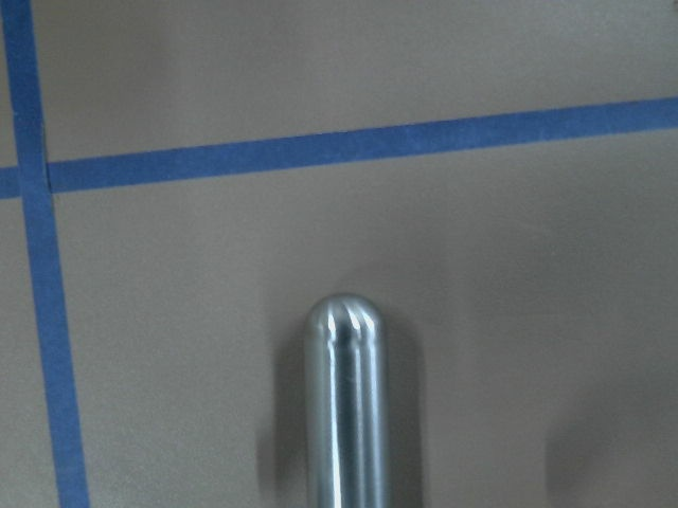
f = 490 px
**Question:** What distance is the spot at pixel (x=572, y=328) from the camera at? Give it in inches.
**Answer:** approximately 6in

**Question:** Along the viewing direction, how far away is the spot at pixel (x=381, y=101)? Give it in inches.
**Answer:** approximately 6in

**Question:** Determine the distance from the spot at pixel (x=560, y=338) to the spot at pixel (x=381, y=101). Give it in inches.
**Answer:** approximately 4in

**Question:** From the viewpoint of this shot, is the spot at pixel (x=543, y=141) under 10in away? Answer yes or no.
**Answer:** yes

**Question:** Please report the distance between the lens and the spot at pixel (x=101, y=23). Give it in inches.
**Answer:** approximately 6in

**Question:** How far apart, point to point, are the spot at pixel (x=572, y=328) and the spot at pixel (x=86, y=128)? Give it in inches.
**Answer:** approximately 7in

